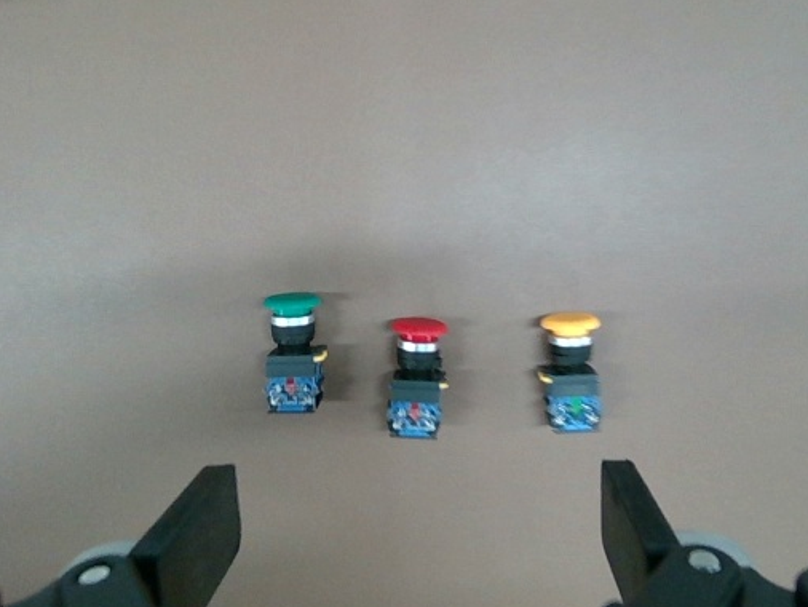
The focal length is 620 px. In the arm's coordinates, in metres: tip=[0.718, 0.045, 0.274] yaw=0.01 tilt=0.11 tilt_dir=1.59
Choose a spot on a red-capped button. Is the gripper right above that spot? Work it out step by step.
Red-capped button: at (412, 329)
Where the gripper would land: (441, 337)
Offset right in the image ~ -0.019 m
Offset up in the image ~ 0.005 m
Image right, in the arm's axes = (cos(yaw), sin(yaw)) = (cos(0.01), sin(0.01)) = (1.000, 0.010)
Image up, in the arm's axes = (-sin(yaw), cos(yaw)) = (-0.010, 1.000)
Move = offset right * image right + offset up * image up = -0.019 * (1.000, 0.010) + 0.005 * (-0.010, 1.000) = (-0.019, 0.005) m
Target = tip + move = (0.718, 0.045) + (-0.019, 0.005) = (0.699, 0.050) m
Distance to move = sqrt((-0.019)**2 + 0.005**2) = 0.01965 m
Lined up (within 0.02 m)? 0.01965 < 0.02, so yes
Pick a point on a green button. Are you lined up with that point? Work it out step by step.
Green button: at (299, 302)
Where the gripper would land: (441, 337)
Offset right in the image ~ -0.093 m
Offset up in the image ~ 0.024 m
Image right, in the arm's axes = (cos(yaw), sin(yaw)) = (cos(0.01), sin(0.01)) = (1.000, 0.010)
Image up, in the arm's axes = (-sin(yaw), cos(yaw)) = (-0.010, 1.000)
Move = offset right * image right + offset up * image up = -0.093 * (1.000, 0.010) + 0.024 * (-0.010, 1.000) = (-0.093, 0.023) m
Target = tip + move = (0.718, 0.045) + (-0.093, 0.023) = (0.625, 0.068) m
Distance to move = sqrt((-0.093)**2 + 0.023**2) = 0.096 m
Lined up (within 0.02 m)? 0.096 >= 0.02, so no
